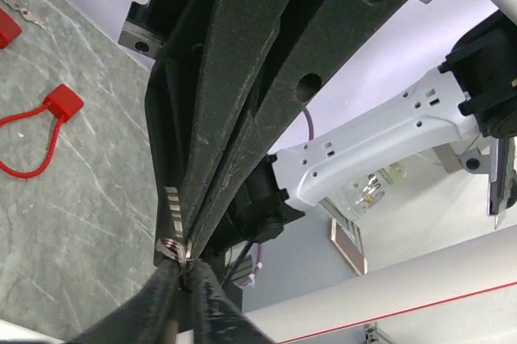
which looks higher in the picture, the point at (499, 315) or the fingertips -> the fingertips
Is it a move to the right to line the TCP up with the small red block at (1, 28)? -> nope
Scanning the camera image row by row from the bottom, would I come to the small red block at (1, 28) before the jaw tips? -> nope
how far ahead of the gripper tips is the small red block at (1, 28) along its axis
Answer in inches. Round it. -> about 14 in
